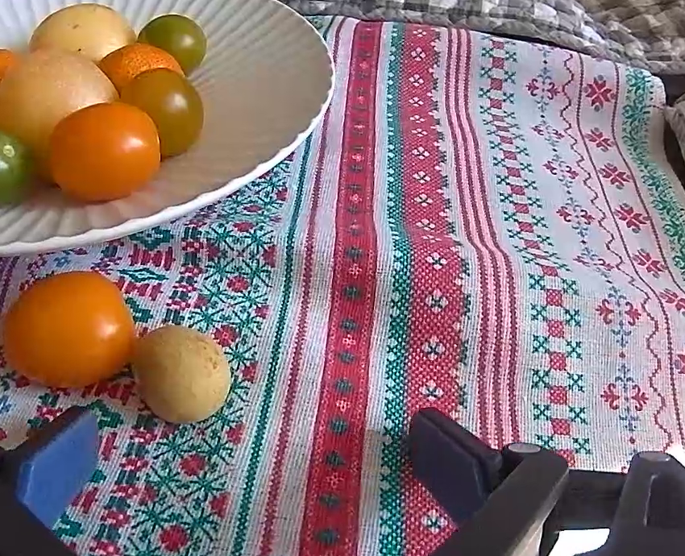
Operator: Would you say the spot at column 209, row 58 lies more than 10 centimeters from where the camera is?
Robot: Yes
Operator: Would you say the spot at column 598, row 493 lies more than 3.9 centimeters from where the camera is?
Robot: Yes
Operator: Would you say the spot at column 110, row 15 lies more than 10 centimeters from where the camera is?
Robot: Yes
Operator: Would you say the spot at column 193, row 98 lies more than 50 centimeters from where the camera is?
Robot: No
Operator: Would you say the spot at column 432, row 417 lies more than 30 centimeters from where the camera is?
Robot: No
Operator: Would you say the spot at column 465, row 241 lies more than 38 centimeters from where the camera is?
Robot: No
